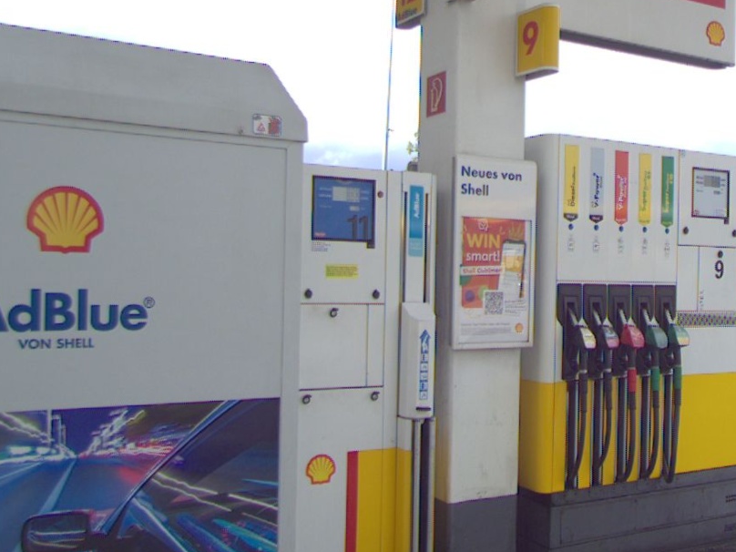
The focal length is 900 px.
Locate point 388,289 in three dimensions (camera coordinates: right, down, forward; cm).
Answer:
(10, 6, 406)

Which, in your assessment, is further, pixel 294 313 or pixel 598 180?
pixel 598 180

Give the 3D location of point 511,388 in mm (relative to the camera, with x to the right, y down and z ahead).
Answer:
(726, 547, 4474)

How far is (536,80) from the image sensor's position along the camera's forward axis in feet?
13.6

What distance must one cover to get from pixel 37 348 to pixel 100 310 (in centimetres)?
24

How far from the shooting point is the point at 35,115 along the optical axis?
3.28m

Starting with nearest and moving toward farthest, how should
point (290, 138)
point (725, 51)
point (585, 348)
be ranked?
point (290, 138)
point (585, 348)
point (725, 51)

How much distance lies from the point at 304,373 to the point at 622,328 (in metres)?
1.66

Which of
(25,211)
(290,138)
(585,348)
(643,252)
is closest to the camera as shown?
(25,211)

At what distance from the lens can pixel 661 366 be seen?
15.1 ft

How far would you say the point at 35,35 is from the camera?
3330mm

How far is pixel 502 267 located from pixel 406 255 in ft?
1.68

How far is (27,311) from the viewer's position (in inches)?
130

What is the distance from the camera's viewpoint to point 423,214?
13.7 ft

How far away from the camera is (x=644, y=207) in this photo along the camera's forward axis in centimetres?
464

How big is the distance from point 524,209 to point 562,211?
0.62 feet

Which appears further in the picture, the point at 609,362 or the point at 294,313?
the point at 609,362

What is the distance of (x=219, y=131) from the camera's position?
3546 mm

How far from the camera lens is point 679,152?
4683 mm

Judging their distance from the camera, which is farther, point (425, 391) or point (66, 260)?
point (425, 391)

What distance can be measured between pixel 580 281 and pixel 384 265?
1076 millimetres

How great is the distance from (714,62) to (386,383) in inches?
109

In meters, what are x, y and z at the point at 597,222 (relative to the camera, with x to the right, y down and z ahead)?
(1.17, -0.26, 4.47)
